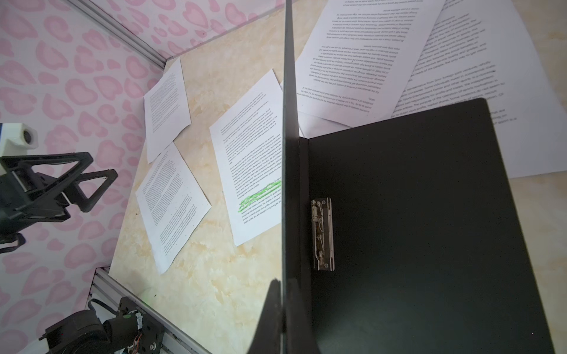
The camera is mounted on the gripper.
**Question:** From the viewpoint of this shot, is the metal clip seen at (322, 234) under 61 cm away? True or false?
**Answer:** True.

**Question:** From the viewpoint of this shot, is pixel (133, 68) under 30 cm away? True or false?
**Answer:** False.

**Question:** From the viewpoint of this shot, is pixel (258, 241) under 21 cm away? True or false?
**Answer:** False.

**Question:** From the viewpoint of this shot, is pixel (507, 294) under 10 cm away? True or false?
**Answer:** False.

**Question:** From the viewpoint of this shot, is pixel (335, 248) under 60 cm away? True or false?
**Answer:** True.

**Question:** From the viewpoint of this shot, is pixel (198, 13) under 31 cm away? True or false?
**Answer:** False.

